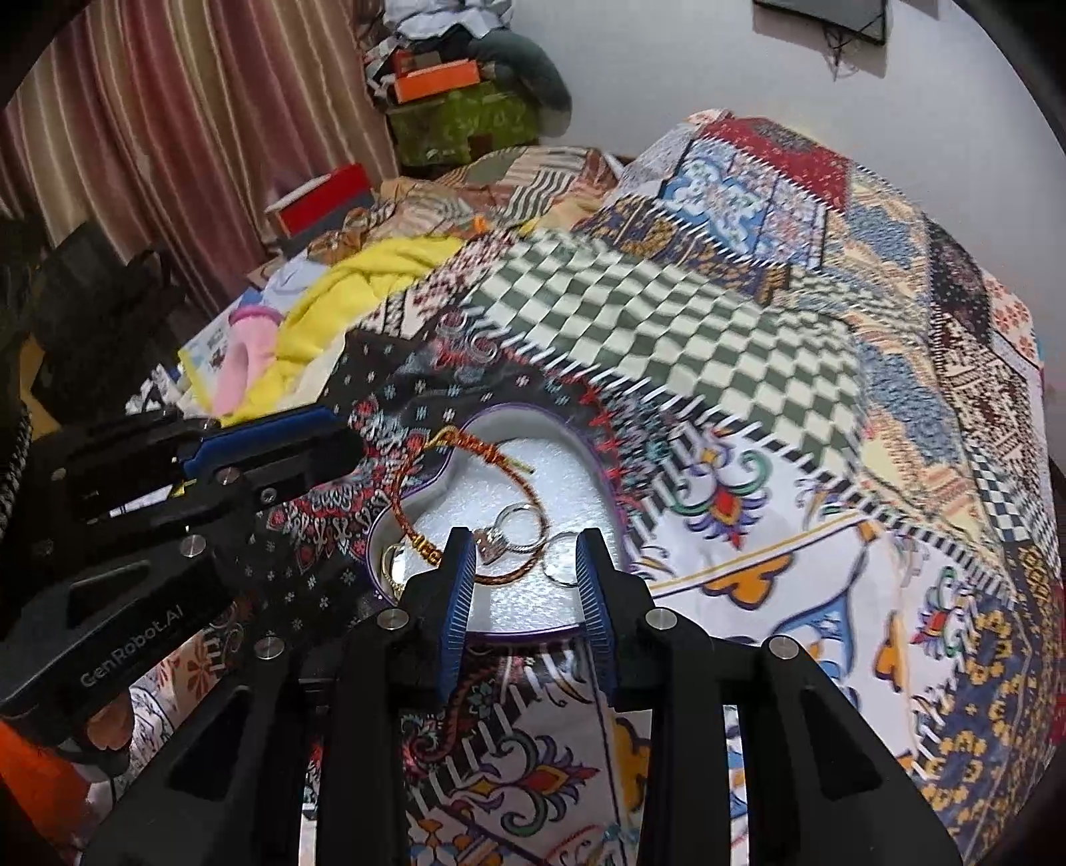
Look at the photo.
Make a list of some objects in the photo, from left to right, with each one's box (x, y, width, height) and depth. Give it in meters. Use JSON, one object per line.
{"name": "pink plastic object", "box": [213, 305, 70, 111], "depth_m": 0.493}
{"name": "yellow cloth", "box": [222, 236, 241, 190], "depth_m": 0.385}
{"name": "red box", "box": [265, 163, 107, 74], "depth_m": 0.823}
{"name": "patchwork bedspread", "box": [368, 146, 247, 96], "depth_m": 0.808}
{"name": "green storage box", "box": [386, 81, 152, 86], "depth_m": 1.089}

